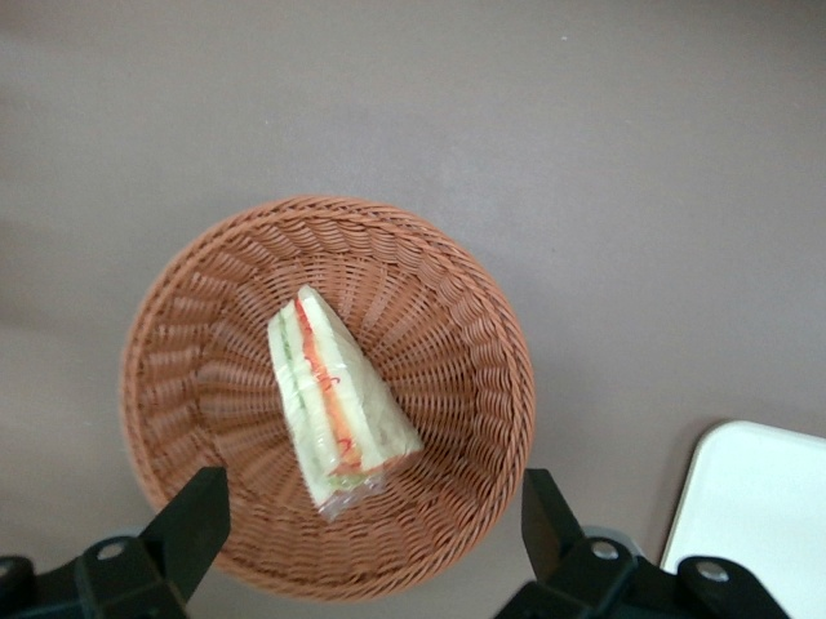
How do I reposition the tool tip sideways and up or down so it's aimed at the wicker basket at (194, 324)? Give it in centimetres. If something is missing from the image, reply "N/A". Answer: 15.4 cm to the left, then 1.1 cm up
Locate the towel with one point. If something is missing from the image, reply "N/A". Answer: N/A
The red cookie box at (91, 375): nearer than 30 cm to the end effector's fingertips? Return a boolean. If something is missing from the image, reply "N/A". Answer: N/A
